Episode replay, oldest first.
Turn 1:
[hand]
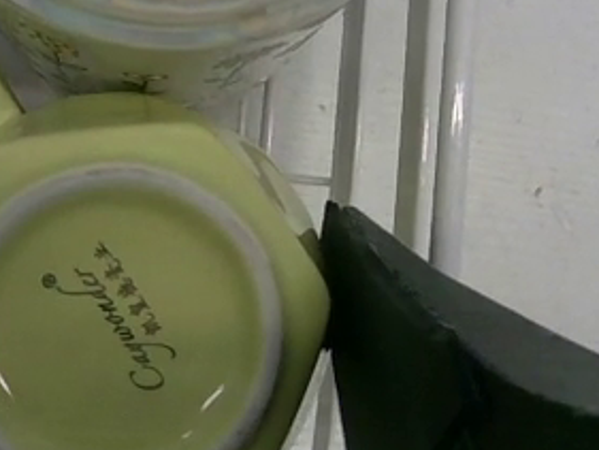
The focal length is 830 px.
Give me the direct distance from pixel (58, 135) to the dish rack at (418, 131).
approx. 189 mm
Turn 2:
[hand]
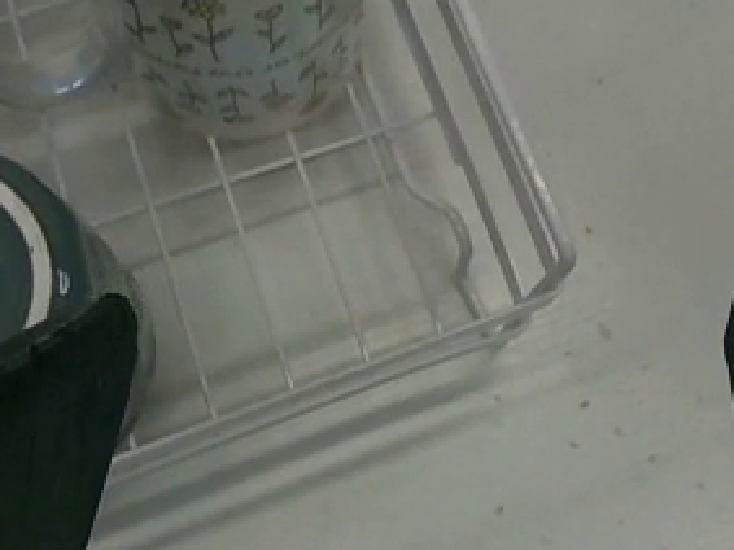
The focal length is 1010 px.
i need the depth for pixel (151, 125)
approx. 406 mm
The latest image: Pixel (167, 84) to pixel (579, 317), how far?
approx. 177 mm
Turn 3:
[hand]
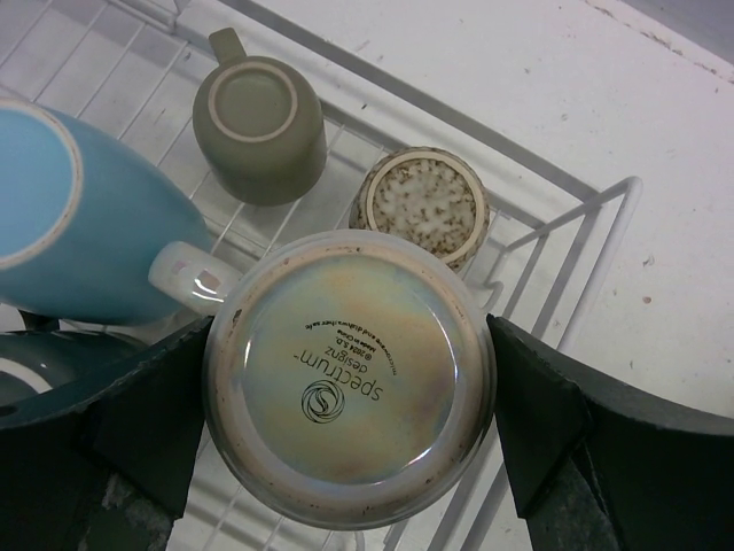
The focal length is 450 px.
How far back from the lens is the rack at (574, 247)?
approx. 203 mm
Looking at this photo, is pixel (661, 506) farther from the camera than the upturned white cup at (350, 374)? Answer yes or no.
no
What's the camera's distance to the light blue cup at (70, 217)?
approx. 141 mm
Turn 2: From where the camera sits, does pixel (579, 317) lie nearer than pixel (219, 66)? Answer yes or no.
no
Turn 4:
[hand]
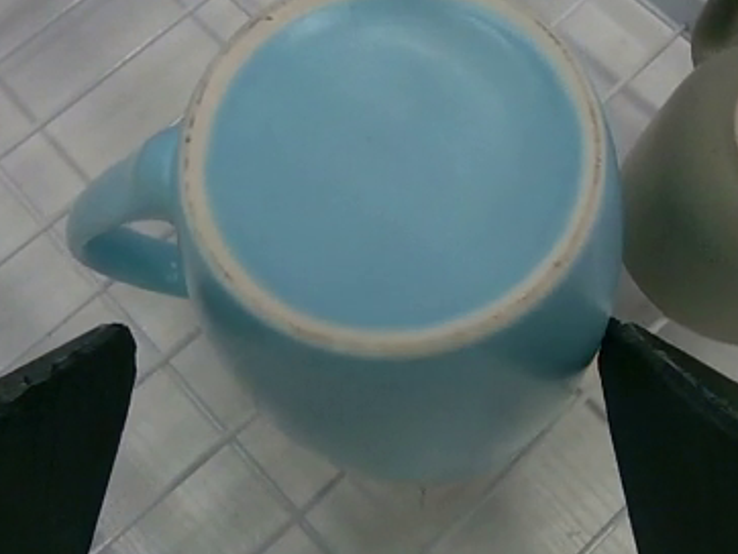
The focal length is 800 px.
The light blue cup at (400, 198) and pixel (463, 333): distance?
approx. 19 mm
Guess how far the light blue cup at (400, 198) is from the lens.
approx. 100 mm
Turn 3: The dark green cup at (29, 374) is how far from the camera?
approx. 145 mm
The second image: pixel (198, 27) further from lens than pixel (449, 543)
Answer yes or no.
no
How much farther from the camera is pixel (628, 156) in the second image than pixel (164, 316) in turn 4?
148 mm
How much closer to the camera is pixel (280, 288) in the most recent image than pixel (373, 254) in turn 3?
21 mm
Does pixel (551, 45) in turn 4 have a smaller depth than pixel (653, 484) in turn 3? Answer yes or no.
no
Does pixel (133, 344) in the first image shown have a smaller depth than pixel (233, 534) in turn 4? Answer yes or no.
yes
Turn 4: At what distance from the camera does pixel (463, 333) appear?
approx. 96 mm
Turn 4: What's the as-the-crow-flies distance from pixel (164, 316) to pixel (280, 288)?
approx. 166 mm
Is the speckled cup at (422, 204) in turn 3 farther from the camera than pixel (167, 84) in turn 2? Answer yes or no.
no
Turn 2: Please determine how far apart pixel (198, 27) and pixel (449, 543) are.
approx. 202 mm
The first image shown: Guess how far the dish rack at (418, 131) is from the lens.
approx. 286 mm
